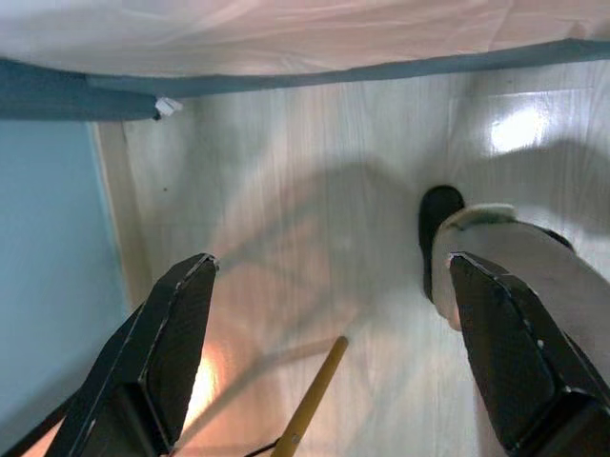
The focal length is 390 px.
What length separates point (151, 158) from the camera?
2.273 ft

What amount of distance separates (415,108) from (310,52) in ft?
0.949

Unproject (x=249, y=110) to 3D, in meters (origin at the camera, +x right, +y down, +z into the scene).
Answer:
(-0.097, -0.191, 0.636)

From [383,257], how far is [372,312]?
0.334 ft

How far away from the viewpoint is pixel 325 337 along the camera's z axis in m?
0.700

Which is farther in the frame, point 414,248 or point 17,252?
point 414,248

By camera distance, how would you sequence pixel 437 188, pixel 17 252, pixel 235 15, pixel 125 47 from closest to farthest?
pixel 235 15, pixel 125 47, pixel 17 252, pixel 437 188

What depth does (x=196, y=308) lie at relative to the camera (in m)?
0.092

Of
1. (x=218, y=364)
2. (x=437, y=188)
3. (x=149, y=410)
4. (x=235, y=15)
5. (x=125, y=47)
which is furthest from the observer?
(x=218, y=364)

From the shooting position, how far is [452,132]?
58.5cm

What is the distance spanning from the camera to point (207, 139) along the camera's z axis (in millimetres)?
662

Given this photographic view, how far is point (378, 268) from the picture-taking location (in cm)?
65.2

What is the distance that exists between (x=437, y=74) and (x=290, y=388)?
60.4 centimetres

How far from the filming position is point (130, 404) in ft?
0.221

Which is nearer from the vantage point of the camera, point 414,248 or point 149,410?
point 149,410

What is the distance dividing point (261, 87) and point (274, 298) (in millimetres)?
361

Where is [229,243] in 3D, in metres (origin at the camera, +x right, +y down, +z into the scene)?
(-0.142, 0.029, 0.697)

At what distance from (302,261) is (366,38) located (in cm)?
42.9

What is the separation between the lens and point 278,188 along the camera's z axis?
657 mm

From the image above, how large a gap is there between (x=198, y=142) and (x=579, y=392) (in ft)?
2.195

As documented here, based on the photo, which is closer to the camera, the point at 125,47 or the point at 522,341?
the point at 522,341

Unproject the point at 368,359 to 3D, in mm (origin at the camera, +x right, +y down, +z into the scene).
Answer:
(107, 236, 691)

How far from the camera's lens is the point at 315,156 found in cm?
63.2
